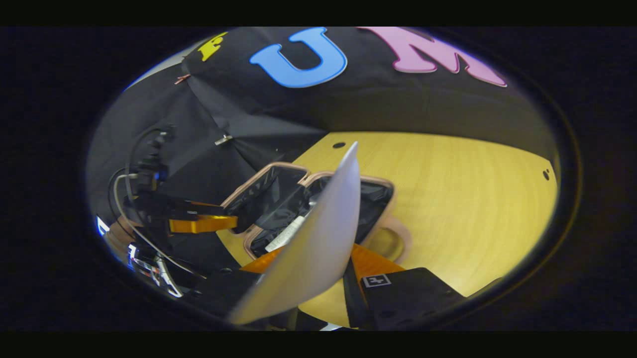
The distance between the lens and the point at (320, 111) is 20 inches.
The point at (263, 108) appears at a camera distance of 18 inches.
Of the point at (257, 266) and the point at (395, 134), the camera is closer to the point at (257, 266).
